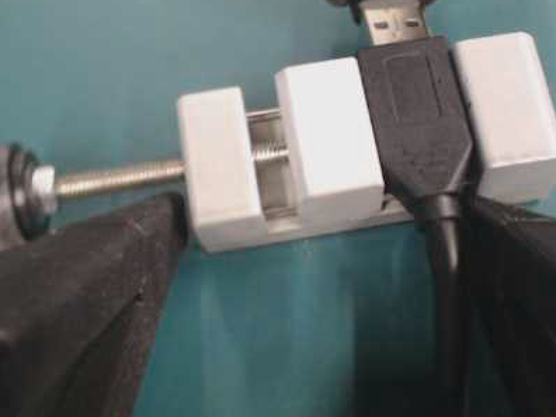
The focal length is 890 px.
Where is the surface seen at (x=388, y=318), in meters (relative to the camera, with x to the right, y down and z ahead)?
(0.020, 0.020, 0.162)

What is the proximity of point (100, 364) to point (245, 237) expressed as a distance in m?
0.050

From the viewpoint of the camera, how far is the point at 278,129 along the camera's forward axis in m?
0.168

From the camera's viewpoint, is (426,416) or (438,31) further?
(438,31)

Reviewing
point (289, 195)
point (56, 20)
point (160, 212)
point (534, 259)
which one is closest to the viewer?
point (534, 259)

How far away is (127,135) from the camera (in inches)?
7.12

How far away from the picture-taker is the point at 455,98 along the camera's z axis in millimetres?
156

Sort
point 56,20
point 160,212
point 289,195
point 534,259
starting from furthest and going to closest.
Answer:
point 56,20 → point 289,195 → point 160,212 → point 534,259

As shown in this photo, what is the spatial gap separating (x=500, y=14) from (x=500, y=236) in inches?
3.00

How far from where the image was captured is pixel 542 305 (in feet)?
0.363

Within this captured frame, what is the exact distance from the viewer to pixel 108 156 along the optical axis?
0.179 m

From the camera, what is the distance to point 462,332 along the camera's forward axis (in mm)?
154

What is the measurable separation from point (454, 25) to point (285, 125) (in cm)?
5.2

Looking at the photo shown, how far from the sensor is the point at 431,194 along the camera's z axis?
0.151m

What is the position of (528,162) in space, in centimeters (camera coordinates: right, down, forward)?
(4.3, -0.8, 15.3)

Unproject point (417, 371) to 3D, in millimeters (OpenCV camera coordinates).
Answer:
(24, 28, 157)

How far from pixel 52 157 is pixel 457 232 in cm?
8.2

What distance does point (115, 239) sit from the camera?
0.376 ft

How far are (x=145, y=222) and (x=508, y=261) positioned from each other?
0.052m

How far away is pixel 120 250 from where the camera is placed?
0.112m

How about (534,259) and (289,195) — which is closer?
(534,259)

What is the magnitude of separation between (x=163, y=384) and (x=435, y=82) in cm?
7.2
